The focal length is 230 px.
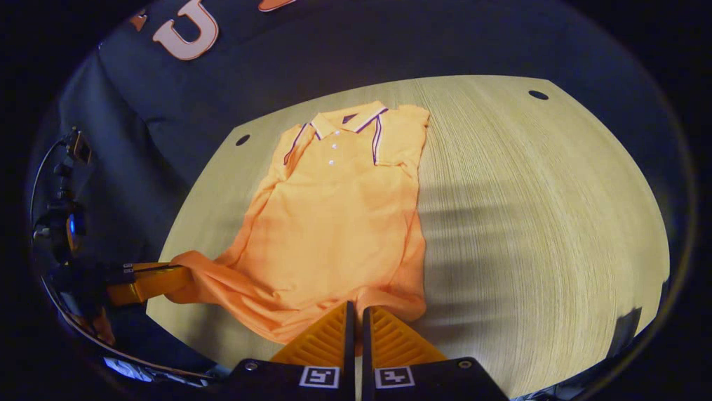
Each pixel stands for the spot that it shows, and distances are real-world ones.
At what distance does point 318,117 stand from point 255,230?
329 mm

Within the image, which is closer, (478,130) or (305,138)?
(478,130)

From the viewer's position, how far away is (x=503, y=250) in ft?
0.657

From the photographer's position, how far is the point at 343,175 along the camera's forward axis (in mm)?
343

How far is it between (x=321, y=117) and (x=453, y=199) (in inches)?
14.60

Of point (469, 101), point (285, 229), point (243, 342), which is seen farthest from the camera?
point (469, 101)

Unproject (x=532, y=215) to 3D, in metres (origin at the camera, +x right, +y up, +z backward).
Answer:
(0.213, -0.016, -0.210)

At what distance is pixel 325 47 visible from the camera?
449 mm

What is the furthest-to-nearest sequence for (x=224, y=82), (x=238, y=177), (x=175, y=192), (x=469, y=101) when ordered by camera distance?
(x=175, y=192) > (x=224, y=82) > (x=238, y=177) > (x=469, y=101)

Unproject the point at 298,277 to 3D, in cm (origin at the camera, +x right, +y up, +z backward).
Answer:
(-7.0, -10.5, -25.2)

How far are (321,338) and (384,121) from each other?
403 millimetres

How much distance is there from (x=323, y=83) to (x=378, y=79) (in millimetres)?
159

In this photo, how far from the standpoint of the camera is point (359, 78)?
550 millimetres

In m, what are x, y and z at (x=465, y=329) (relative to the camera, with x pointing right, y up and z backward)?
(0.106, -0.139, -0.164)

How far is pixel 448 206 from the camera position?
0.258m

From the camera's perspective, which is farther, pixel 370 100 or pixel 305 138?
pixel 370 100

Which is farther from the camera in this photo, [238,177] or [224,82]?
[224,82]

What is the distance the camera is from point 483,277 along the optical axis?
0.191 m

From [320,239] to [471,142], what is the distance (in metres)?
0.282

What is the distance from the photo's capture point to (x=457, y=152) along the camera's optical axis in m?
0.310

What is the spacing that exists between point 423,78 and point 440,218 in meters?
0.504

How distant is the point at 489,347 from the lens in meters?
0.141

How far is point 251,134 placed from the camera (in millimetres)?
612
